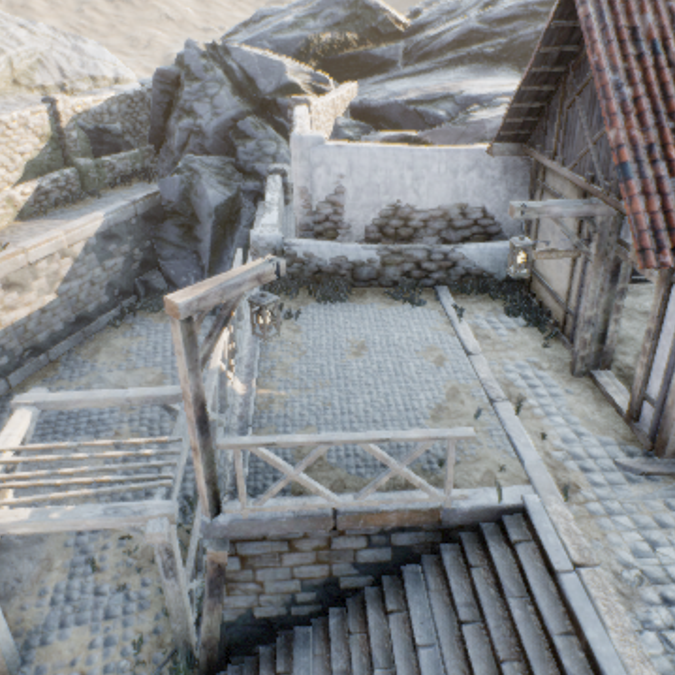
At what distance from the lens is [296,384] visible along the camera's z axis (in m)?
10.1

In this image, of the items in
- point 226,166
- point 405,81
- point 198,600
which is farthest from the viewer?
point 405,81

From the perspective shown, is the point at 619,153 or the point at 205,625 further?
the point at 205,625

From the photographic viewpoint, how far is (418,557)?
8.17 metres

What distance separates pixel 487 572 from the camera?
745 centimetres

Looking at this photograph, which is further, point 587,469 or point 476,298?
point 476,298

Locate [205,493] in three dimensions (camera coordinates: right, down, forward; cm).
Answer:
(-159, 186, 732)

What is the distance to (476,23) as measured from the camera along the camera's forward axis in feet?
77.8

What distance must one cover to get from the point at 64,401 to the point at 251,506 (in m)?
4.66

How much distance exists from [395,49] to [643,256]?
2144 centimetres

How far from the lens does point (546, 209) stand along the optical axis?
8.61 m

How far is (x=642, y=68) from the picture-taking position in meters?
7.39

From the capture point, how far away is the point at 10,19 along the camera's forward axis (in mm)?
28712

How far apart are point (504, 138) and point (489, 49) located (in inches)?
558

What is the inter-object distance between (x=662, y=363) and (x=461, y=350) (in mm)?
3567

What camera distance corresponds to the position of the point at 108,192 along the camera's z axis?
829 inches

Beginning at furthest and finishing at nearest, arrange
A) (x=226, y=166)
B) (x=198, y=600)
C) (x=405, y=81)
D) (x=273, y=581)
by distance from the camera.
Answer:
(x=405, y=81), (x=226, y=166), (x=198, y=600), (x=273, y=581)

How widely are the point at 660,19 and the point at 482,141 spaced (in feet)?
25.1

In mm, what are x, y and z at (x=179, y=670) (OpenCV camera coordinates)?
(-2339, 4895, 9110)

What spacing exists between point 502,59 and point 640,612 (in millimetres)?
21943

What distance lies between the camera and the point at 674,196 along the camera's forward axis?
6915 mm

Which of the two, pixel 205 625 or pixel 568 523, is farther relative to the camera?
pixel 205 625

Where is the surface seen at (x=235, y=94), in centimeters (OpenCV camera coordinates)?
(-364, -874, 2114)
